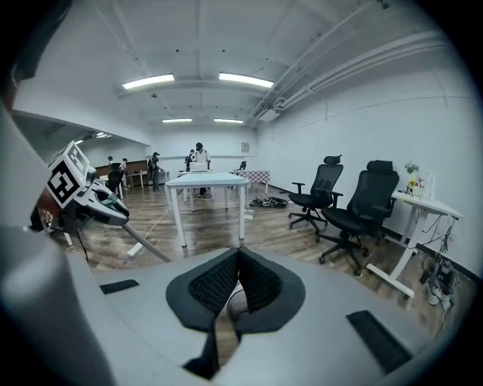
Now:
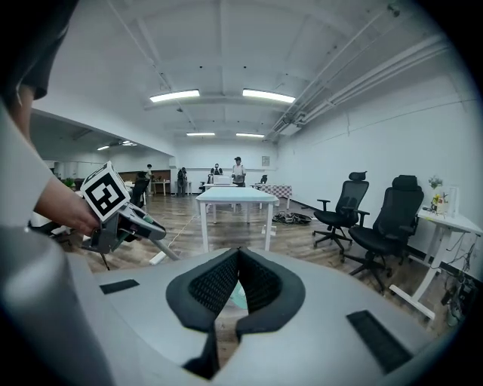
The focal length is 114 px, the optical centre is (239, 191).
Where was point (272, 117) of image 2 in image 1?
[250, 103]
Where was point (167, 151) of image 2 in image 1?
[142, 140]
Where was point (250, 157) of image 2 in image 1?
[229, 144]
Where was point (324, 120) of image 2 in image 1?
[303, 106]
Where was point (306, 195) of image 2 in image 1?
[282, 180]
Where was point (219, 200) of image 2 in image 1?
[190, 185]
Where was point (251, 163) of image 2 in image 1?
[230, 150]
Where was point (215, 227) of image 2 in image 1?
[193, 214]
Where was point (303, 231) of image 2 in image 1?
[279, 214]
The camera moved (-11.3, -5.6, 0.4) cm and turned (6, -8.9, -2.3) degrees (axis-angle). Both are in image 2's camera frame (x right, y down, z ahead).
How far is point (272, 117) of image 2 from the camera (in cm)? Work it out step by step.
Same point in image 1: (250, 103)
Lens distortion: too large to triangulate
Depth by eye: about 396.1 cm
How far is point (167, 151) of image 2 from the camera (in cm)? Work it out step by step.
Same point in image 1: (142, 140)
Lens distortion: too large to triangulate
Depth by eye: about 466.2 cm
